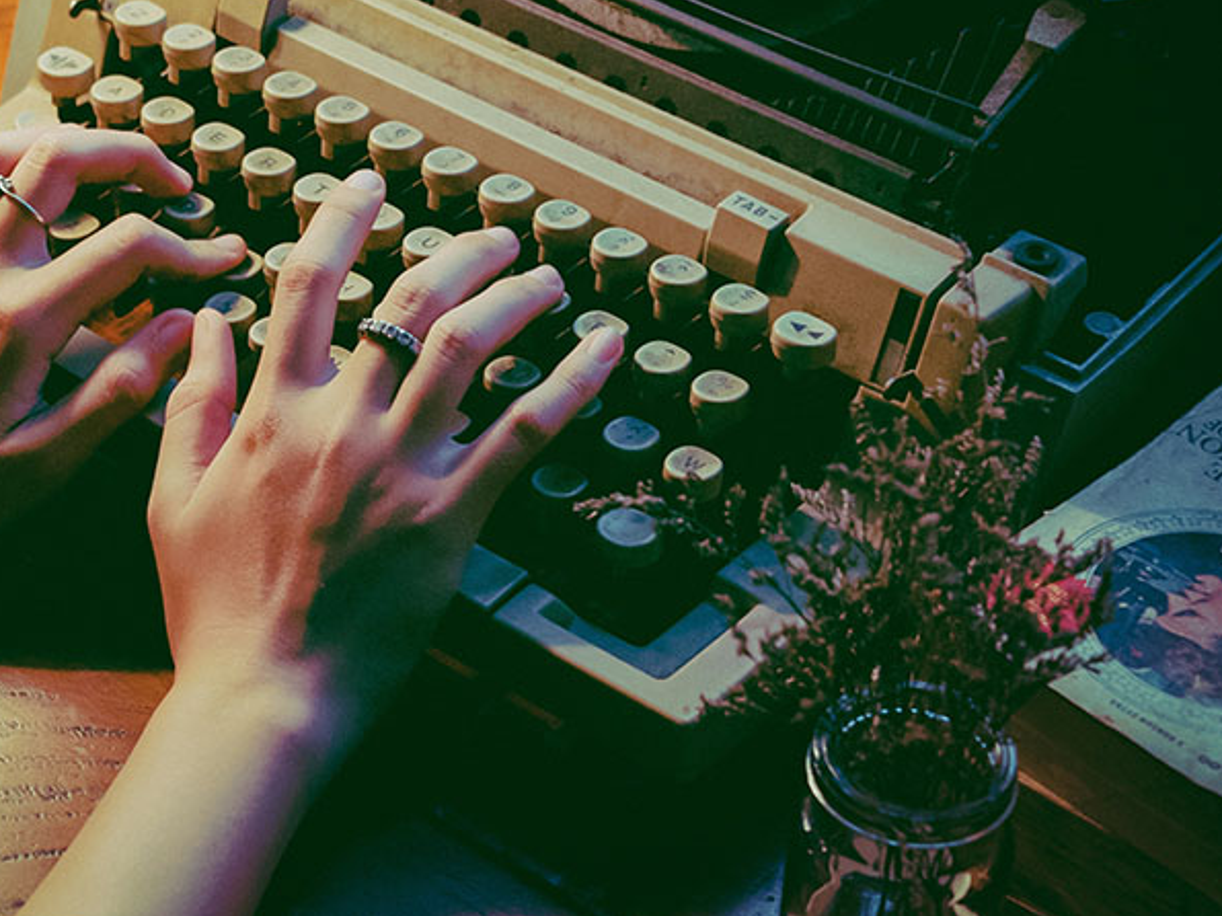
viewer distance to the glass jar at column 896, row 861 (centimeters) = 71.3
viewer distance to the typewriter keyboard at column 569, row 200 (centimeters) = 89.0
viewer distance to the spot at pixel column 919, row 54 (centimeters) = 89.2
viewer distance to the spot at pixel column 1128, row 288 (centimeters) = 87.1
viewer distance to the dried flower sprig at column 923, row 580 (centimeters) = 66.1
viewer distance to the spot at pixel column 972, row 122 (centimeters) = 85.4
